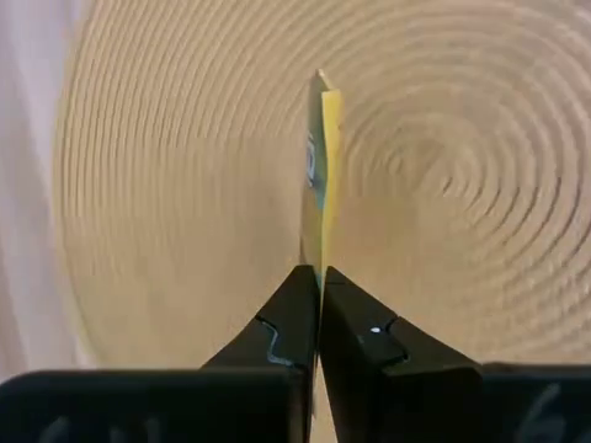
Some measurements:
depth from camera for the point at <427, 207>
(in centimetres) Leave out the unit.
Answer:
13.7
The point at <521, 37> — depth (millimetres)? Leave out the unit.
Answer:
125
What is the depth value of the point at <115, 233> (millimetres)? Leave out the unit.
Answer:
190
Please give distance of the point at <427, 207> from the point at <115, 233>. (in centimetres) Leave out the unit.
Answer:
14.2
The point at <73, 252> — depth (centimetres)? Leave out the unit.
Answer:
20.1
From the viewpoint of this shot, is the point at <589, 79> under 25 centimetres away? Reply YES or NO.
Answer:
YES
